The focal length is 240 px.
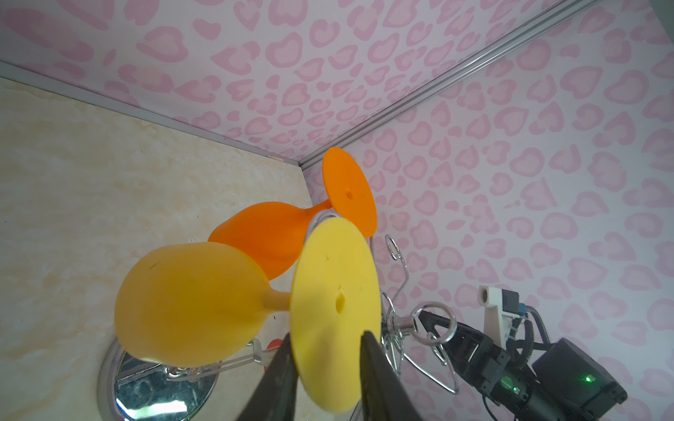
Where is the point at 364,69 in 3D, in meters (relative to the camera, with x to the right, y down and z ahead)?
(0.087, -0.313, 0.559)

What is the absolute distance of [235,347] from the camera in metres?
0.130

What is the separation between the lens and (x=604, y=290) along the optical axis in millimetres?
562

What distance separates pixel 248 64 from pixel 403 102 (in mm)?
490

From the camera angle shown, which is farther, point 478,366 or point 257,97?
point 257,97

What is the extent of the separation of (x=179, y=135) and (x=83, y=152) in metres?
0.160

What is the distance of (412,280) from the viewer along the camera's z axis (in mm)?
755

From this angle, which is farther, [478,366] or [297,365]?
[478,366]

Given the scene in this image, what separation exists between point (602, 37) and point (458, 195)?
450 mm

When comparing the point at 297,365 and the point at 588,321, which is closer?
the point at 297,365

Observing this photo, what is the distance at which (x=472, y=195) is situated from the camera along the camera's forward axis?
679mm

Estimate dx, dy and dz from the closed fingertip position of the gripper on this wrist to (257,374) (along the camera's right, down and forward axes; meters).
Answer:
(-0.129, 0.232, 0.342)

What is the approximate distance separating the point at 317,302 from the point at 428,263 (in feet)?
2.385

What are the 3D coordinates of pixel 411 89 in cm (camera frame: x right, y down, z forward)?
(25.2, -34.0, 70.7)

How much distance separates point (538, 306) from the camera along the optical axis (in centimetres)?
61.6

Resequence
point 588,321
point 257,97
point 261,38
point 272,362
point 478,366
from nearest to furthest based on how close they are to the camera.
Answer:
point 272,362 < point 478,366 < point 261,38 < point 257,97 < point 588,321

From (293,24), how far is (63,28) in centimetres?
30.2

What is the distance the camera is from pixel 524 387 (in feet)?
1.097

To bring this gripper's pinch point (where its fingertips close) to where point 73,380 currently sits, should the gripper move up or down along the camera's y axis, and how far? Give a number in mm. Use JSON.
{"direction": "down", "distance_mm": 119}

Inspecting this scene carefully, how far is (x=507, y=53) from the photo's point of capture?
2.085 ft

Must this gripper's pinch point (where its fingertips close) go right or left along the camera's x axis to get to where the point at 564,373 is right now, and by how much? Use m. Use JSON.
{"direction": "right", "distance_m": 0.320}

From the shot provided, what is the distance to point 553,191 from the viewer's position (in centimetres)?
60.2

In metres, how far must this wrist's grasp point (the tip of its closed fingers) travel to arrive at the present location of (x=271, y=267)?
0.150

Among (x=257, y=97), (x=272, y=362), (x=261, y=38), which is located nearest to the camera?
(x=272, y=362)

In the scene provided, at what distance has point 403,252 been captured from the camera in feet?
2.515

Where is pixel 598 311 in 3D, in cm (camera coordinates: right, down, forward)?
(65.1, 22.5, 56.7)

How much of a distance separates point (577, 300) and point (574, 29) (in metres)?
0.623
